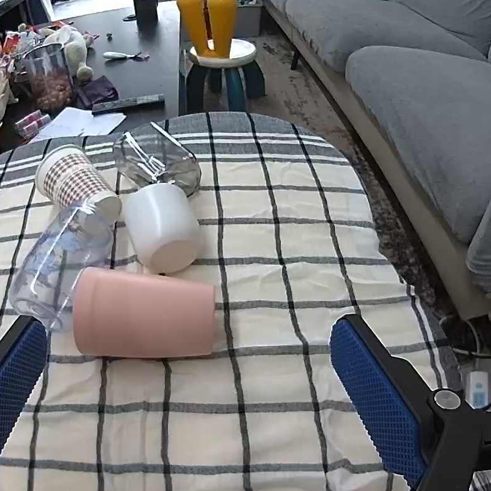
Question: Were the patterned paper cup near (x=69, y=180) and the white cup near (x=159, y=220) swapped, would the camera then see the white cup near (x=159, y=220) to the left or right of the patterned paper cup near (x=69, y=180)?
Answer: left

Question: If the camera were centred on the white cup near (x=159, y=220) and should pan to centre the patterned paper cup near (x=69, y=180), which pan direction would be an error, left or right?
Answer: right

Question: Sorting objects by depth in ascending order, with depth measured from the camera, which comes last, the pink cup near (x=121, y=313) or the patterned paper cup near (x=69, y=180)?
Answer: the patterned paper cup

